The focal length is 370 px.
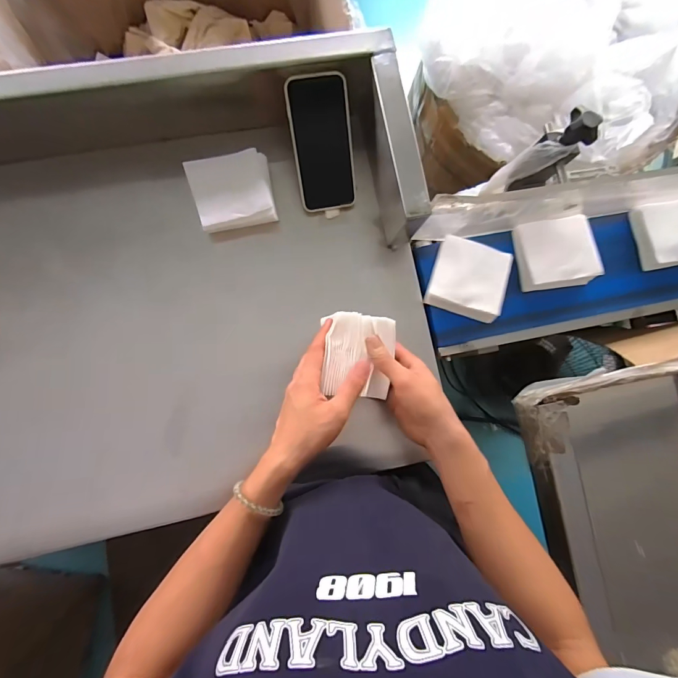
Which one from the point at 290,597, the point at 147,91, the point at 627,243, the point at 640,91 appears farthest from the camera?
the point at 640,91

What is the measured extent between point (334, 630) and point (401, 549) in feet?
0.272

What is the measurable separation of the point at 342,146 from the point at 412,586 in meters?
0.480

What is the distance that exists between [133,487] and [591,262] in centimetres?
67.2

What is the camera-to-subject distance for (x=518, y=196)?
461 mm

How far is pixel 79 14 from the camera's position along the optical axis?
2.400ft

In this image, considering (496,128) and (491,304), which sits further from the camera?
(496,128)

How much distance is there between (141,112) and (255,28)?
2.055ft

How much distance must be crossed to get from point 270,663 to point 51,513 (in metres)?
0.396

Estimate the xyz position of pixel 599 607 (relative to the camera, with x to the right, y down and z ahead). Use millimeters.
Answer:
(291, 300, 411)

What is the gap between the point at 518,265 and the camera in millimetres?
527

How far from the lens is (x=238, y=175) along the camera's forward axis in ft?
1.537

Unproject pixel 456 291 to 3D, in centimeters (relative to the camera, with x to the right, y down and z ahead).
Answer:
(15.7, -6.4, 49.2)

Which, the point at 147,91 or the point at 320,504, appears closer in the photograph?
the point at 320,504

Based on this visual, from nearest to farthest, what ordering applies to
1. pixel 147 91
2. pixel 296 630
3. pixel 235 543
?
pixel 296 630 → pixel 235 543 → pixel 147 91

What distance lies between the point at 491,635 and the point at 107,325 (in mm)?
493

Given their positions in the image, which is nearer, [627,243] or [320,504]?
[320,504]

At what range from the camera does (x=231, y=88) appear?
1.590 ft

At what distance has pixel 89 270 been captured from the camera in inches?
18.46

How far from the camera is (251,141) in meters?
0.511

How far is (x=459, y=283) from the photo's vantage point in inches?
19.35

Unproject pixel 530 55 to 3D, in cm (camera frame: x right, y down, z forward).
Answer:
(38.4, -56.8, 73.7)

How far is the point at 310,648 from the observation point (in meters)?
0.212
